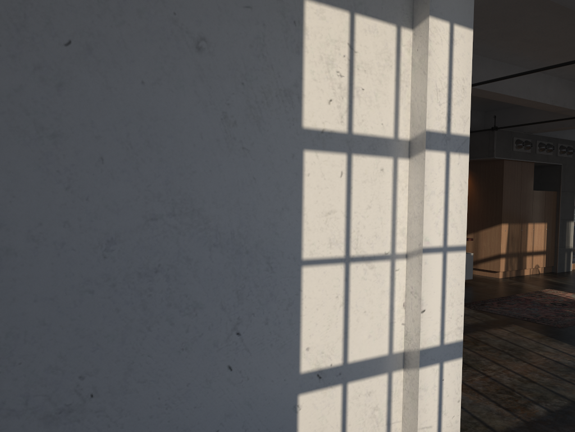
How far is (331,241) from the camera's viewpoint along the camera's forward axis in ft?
9.14

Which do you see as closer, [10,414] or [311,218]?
[10,414]

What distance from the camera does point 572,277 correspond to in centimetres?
1174

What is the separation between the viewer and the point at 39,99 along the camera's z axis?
1951 mm

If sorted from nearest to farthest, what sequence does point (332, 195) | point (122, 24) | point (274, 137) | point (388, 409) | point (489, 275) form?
point (122, 24)
point (274, 137)
point (332, 195)
point (388, 409)
point (489, 275)

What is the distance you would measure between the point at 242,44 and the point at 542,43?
609 cm

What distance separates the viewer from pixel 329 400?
9.32 ft

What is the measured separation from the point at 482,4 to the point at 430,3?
3.26 meters

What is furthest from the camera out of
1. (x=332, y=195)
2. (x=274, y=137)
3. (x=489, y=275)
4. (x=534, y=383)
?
(x=489, y=275)

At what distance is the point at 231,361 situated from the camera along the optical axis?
248cm

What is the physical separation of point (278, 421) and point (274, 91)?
1729 mm

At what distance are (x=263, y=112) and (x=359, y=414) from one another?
72.2 inches

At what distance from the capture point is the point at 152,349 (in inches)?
88.8

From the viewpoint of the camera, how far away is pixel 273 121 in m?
2.54

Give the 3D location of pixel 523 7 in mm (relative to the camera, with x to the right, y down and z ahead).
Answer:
(2476, -2531, 5733)

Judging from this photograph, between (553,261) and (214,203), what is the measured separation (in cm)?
1223

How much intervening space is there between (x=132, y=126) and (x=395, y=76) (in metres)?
1.60

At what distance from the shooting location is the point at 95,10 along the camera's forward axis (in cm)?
205

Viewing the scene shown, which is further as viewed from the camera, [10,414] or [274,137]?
[274,137]

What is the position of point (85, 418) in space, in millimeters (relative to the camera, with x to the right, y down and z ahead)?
(-946, 813, 2110)

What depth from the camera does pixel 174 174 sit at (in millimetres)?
2270

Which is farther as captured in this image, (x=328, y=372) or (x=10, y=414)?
(x=328, y=372)

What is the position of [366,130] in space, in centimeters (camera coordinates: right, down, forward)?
(34, -56, 289)
